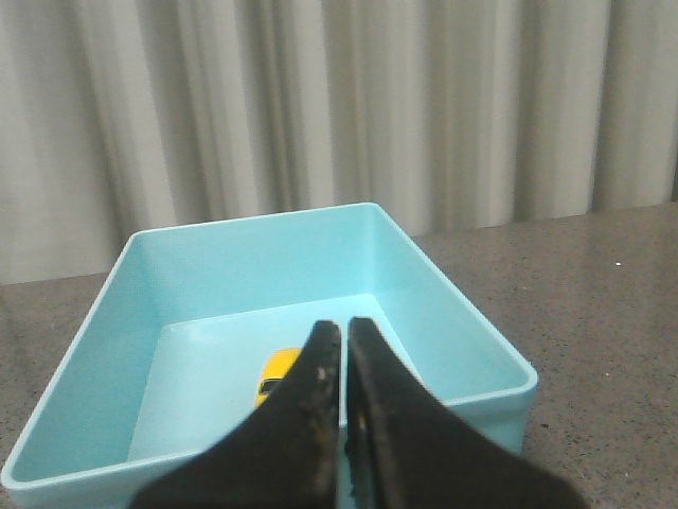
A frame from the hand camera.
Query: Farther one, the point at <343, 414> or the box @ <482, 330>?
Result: The box @ <482, 330>.
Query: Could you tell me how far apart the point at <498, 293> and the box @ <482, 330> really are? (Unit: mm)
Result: 281 mm.
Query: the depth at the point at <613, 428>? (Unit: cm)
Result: 36.9 cm.
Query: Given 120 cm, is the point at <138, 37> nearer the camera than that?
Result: Yep.
